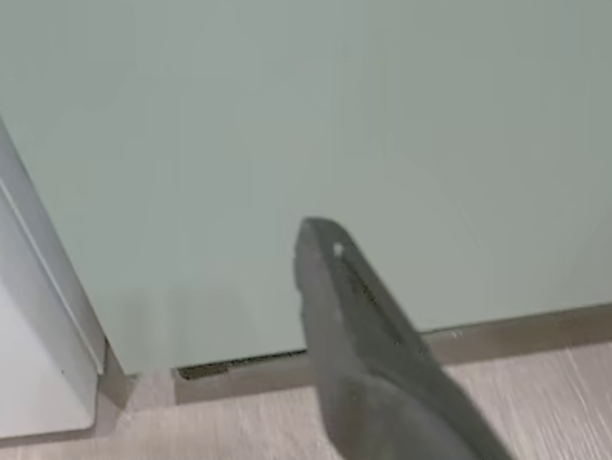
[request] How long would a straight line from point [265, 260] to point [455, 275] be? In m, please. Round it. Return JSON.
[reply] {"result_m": 0.11}
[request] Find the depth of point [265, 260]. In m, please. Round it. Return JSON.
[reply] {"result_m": 0.41}
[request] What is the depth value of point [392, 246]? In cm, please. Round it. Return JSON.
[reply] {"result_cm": 42}
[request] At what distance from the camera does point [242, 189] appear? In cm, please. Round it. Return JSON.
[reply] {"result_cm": 36}
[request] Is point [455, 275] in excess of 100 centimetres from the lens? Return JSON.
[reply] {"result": false}
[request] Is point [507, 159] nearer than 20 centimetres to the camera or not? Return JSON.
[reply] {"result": false}
